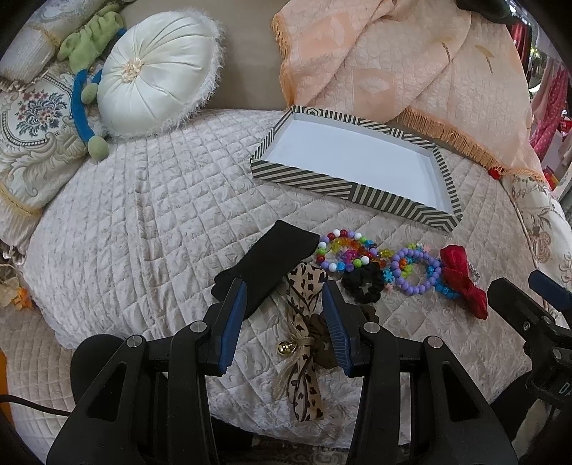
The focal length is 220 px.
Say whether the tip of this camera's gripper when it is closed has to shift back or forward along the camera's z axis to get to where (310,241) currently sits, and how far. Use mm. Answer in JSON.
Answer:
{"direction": "forward", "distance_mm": 76}

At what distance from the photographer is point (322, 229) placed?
26.9cm

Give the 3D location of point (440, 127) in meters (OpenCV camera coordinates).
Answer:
(0.387, -0.265, 0.394)

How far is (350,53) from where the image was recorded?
1.162ft

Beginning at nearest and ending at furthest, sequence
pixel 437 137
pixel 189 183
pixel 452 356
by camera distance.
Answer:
1. pixel 452 356
2. pixel 189 183
3. pixel 437 137

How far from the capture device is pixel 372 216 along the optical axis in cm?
28.6

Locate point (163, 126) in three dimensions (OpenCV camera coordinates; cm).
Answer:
(-27.1, -24.5, 40.3)

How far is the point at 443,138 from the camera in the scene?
41.3cm

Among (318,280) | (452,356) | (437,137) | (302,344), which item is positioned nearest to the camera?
(452,356)

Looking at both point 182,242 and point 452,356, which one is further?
point 182,242

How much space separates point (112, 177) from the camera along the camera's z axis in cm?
33.8

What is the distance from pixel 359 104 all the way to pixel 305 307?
45.8cm

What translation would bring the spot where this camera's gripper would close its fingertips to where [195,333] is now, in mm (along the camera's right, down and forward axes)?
(-33, 2, -58)

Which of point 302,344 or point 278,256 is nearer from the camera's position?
point 302,344

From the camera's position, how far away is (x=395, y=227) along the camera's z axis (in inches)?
10.84

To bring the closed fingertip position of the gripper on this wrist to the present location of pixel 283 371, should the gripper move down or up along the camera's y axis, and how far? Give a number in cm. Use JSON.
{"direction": "down", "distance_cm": 7.9}

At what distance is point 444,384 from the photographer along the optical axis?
43mm

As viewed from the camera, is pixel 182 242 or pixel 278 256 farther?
pixel 182 242

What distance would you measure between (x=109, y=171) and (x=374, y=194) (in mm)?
508

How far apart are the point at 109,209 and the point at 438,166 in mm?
607

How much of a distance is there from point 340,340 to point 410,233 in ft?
0.818

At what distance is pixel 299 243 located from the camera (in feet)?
0.675

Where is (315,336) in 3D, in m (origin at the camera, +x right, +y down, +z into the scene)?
(0.028, 0.086, 0.171)

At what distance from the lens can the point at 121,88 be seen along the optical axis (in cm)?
33.9

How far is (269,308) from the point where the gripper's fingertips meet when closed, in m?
0.086

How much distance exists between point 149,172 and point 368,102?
1.574ft

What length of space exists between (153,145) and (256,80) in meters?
0.306
